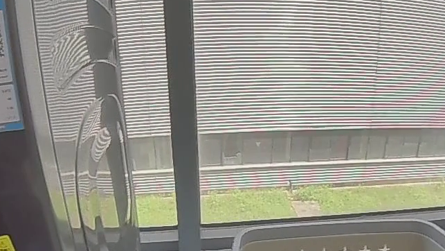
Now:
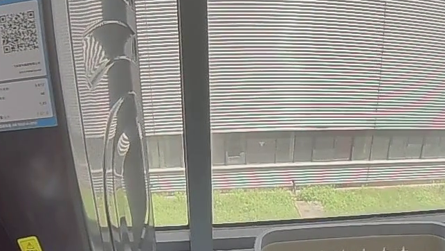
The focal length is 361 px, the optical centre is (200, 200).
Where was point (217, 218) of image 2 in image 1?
[211, 218]
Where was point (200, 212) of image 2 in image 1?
[188, 212]
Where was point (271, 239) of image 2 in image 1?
[251, 238]
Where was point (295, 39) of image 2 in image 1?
[282, 39]
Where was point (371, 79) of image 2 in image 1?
[358, 78]
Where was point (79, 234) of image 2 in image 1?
[49, 234]
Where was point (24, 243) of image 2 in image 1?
out of view
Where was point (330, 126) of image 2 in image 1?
[318, 125]
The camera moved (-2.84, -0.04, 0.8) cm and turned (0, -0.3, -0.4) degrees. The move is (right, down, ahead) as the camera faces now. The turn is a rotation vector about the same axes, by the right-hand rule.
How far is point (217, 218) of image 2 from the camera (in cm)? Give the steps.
Match in image 1: (211, 218)
Lens distortion: small
Without the rotation = (211, 218) rotated by (0, 0.3, 0.4) degrees = (213, 218)
Disparity in x = 213 - 217 = -4 px, too small to triangulate
Depth ~ 121.9 cm
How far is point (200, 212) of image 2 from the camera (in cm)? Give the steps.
Match in image 1: (188, 212)
Lens distortion: small
Without the rotation = (188, 212) rotated by (0, 0.3, 0.4) degrees = (190, 212)
Disparity in x = 190 - 200 = -10 px
Pixels from centre = 190 - 200 = -10 px
Depth = (focal length * move right - pixels from centre * move ahead) / disparity = (361 * (-2.84) - (-10) * 0.8) / (-10) = (-1025.24 - (-8)) / (-10) = -1017.24 / (-10) = 101.7 cm
